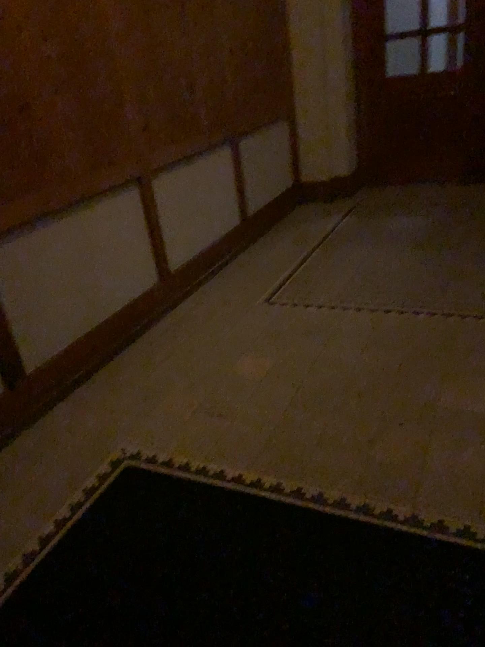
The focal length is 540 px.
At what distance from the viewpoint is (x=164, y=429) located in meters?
2.32

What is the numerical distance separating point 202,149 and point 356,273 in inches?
53.9

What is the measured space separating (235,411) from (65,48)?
6.11ft

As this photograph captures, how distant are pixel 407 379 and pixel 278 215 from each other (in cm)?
284

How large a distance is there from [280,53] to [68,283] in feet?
10.8

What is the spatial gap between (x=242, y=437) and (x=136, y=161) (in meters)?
1.75

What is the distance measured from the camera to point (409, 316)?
2980 mm

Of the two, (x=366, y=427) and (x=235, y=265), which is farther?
(x=235, y=265)

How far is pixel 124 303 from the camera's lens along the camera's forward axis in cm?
314

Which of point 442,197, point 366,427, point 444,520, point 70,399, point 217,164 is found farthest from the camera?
point 442,197

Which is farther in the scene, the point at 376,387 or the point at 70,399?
the point at 70,399

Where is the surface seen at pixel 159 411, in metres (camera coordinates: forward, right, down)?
(2.45, -0.37, 0.43)

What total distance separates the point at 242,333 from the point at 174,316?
54cm

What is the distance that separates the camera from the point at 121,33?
285cm

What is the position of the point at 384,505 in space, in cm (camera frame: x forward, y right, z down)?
(180, 48, 63)

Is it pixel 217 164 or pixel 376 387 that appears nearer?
pixel 376 387

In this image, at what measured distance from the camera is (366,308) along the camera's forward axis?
312cm

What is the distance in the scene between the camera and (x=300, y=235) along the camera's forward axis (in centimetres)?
447

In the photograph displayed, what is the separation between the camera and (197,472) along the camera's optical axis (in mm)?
2051

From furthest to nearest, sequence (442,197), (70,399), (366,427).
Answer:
(442,197) > (70,399) > (366,427)

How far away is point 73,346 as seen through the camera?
9.10 ft

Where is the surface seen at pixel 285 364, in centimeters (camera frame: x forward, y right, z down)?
(269, 22, 24)

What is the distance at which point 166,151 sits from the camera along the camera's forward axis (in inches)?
132
